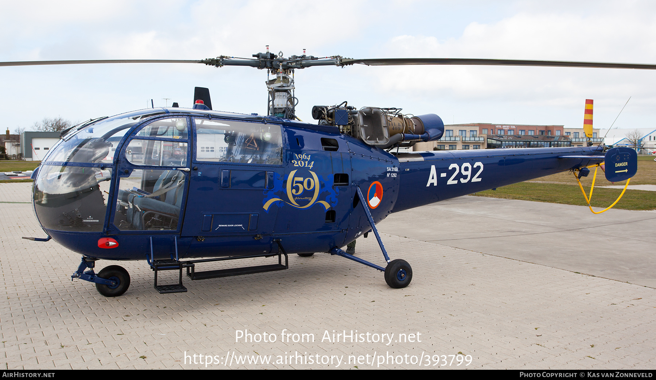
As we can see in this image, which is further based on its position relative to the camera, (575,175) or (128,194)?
(575,175)

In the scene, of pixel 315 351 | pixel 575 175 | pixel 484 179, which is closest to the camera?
pixel 315 351

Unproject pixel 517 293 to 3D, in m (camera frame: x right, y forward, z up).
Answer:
(2.80, 6.69, -1.53)

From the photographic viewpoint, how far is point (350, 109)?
750 cm

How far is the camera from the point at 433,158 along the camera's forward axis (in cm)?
816

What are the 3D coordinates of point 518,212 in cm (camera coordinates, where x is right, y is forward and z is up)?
(641, 1520, -76)

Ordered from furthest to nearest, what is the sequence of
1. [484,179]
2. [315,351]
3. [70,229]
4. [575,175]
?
[575,175] > [484,179] > [70,229] > [315,351]

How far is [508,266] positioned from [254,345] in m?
5.44

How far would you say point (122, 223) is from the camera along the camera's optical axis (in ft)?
18.5

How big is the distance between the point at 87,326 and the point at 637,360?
19.4 feet

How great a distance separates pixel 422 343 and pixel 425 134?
13.6 feet

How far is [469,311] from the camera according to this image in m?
5.88

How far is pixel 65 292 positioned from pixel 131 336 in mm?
2360

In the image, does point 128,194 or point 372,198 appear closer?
point 128,194

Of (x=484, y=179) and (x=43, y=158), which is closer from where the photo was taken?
(x=43, y=158)

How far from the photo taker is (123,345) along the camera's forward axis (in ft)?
15.6

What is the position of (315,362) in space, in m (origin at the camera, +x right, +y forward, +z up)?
(-0.13, 4.40, -1.68)

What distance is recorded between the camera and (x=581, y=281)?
289 inches

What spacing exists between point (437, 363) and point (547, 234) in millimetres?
8417

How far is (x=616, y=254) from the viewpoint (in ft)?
30.3

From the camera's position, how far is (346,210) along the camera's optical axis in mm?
7090

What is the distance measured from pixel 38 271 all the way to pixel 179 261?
369 cm

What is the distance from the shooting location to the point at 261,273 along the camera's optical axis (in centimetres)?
766
